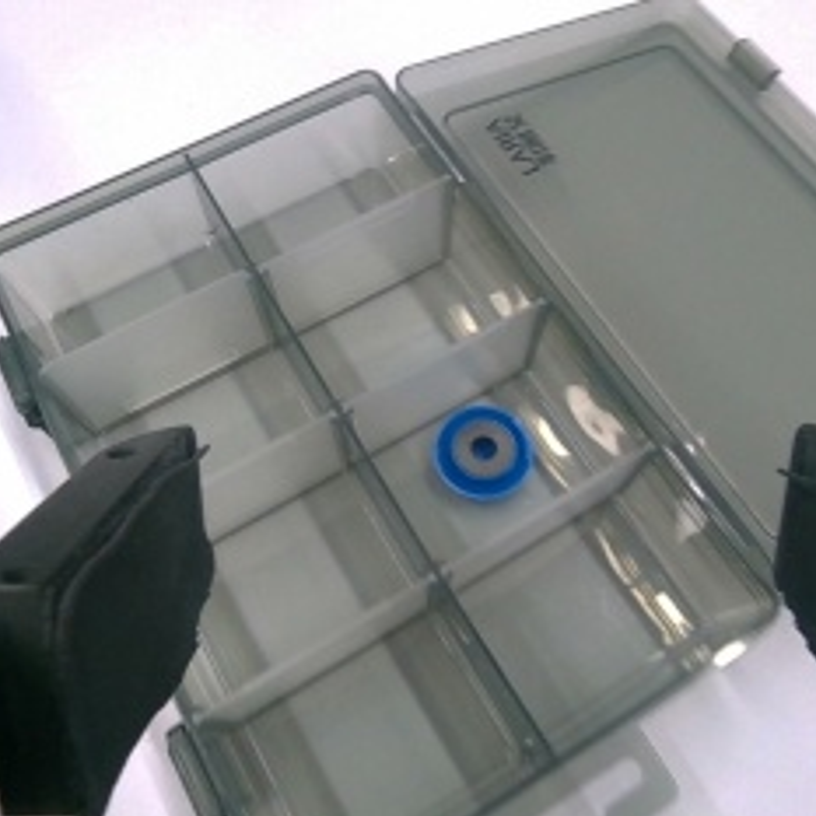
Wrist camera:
Q: What's the grasp width for the blue disc? Reply in plain English.
A: The blue disc measures 2.8 centimeters across.
